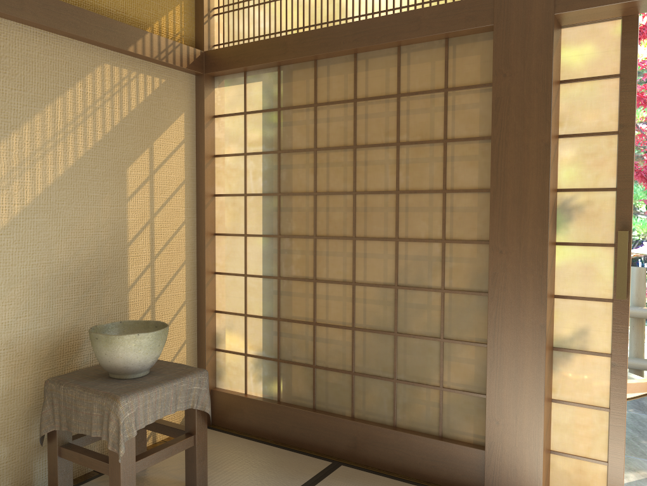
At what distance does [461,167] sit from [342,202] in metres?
0.69

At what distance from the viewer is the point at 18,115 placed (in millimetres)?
2583

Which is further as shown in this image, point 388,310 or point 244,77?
point 244,77

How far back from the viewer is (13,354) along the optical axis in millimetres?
2600

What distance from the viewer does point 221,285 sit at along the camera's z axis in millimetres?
3613

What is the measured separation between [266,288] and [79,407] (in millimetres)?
1291

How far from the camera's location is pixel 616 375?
99.5 inches

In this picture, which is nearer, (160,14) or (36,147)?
(36,147)

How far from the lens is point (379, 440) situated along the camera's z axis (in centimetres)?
301

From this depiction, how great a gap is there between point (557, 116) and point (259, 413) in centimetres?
234

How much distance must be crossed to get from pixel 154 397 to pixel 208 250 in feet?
4.19

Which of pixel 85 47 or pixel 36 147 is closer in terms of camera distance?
pixel 36 147

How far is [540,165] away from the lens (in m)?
2.48

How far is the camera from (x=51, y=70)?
271cm

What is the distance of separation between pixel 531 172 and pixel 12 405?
8.52 ft

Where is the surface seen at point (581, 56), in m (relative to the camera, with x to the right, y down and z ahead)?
(1.17, -0.85, 2.56)

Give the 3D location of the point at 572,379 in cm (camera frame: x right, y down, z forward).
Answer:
(117, 64, 264)

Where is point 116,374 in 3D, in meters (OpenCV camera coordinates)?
(-0.95, 0.60, 2.58)

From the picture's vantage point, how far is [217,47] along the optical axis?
3.55m

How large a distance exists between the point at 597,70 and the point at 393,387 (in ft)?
6.01

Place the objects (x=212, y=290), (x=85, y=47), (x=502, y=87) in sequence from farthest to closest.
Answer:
(x=212, y=290) > (x=85, y=47) > (x=502, y=87)

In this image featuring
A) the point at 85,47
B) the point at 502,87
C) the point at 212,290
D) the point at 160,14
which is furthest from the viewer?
the point at 212,290

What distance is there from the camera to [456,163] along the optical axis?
277 centimetres
